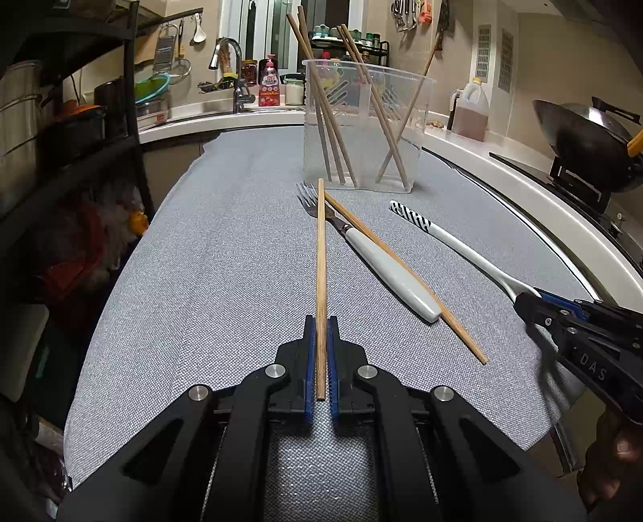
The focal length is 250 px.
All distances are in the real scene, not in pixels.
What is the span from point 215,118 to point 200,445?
80.9cm

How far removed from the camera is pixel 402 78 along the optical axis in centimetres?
20.3

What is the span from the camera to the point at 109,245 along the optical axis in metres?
0.56

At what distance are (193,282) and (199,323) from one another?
3.8 centimetres

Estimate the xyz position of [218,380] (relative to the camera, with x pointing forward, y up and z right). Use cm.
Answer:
(10.0, -5.7, -4.9)

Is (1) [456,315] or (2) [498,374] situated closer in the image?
(2) [498,374]

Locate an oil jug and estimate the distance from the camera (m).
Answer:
(472, 108), 0.624 m

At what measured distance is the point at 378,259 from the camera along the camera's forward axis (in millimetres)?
168

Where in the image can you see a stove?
(581,189)

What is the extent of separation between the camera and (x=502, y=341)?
12.1 cm

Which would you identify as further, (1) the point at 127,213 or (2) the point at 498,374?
(1) the point at 127,213

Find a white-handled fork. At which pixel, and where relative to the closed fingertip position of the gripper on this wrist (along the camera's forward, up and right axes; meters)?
[381,264], offset (0.034, 0.032, 0.041)

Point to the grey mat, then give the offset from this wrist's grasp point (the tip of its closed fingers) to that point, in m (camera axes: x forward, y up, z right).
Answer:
(224,261), offset (0.040, 0.034, -0.070)

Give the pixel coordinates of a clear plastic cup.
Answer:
(363, 129)

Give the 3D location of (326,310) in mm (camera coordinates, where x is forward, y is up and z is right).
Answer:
(140, -29, 3)

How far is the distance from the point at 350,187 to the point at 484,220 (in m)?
0.18

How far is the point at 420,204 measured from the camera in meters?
0.27

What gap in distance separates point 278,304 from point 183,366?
6.6 cm

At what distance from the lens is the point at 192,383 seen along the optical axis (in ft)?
0.32

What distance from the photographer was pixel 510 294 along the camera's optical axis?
0.15 m

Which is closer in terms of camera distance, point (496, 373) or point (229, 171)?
point (496, 373)

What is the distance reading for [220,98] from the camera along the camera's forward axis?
979 millimetres
